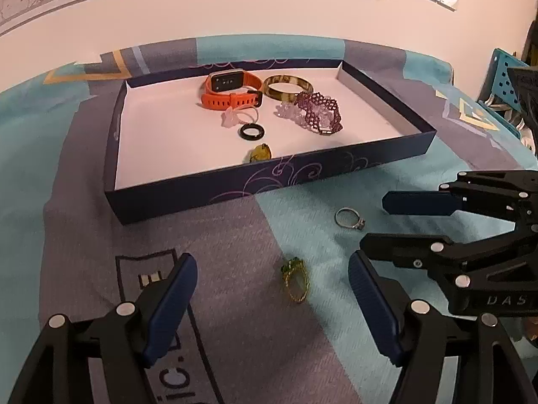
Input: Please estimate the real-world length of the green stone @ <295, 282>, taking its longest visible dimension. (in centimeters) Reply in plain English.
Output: At its longest, the green stone @ <295, 282> measures roughly 2.7 cm.
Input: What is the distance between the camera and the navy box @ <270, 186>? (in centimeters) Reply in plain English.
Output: The navy box @ <270, 186> has a depth from the camera of 18.6 cm.
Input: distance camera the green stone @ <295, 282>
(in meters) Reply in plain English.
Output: In this image, the depth of the green stone @ <295, 282> is roughly 0.143 m.
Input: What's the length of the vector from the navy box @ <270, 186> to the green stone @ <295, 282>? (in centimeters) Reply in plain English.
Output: The 3D distance between the navy box @ <270, 186> and the green stone @ <295, 282> comes to 7.2 cm.
